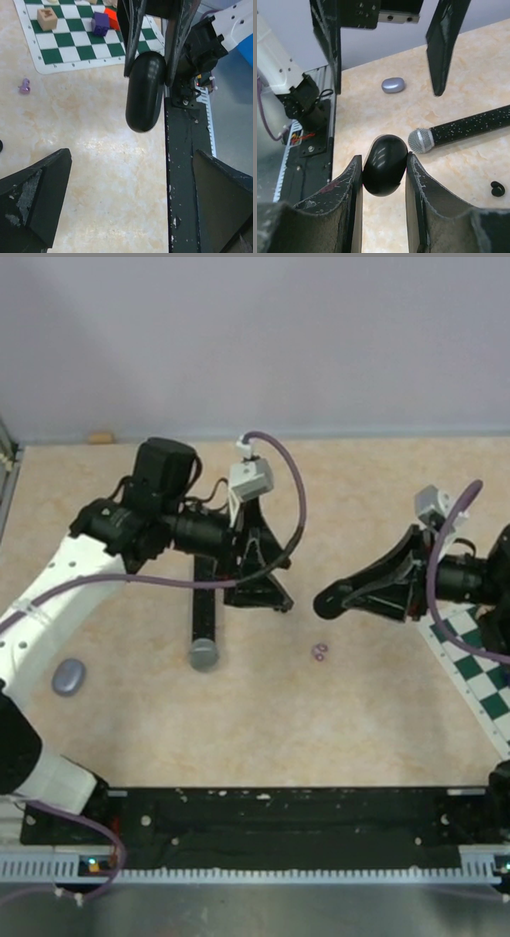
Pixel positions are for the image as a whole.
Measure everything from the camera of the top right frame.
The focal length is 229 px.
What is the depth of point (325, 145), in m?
0.55
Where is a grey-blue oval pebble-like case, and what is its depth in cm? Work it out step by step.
Pixel: (393, 84)
Edge pixels: (381, 86), (405, 84)
Apparent size = sqrt((405 - 381)^2 + (86 - 84)^2) = 24 px
Physical size ≈ 6.6 cm
Depth = focal length * physical size / apparent size = 229 * 6.6 / 24 = 63.0 cm
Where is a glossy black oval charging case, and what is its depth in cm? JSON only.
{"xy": [384, 164], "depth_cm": 12.8}
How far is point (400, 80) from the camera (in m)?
0.61
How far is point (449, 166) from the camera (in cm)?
43.7
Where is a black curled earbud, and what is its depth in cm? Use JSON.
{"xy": [497, 188], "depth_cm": 37.6}
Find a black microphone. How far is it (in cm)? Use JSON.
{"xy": [470, 126], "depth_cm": 44.5}
